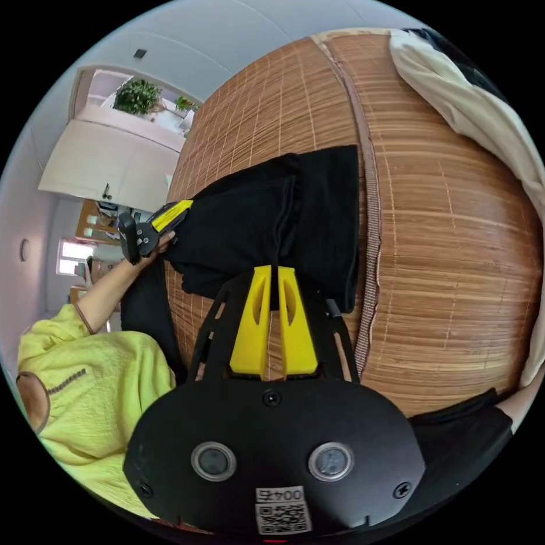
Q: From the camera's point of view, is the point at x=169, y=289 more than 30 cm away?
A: Yes
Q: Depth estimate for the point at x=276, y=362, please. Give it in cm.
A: Approximately 20.6 cm
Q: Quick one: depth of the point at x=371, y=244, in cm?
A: Approximately 13.4 cm
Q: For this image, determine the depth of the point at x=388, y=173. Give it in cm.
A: Approximately 12.9 cm
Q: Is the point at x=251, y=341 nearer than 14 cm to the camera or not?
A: Yes
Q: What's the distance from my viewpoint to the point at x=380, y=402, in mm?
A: Approximately 38 mm
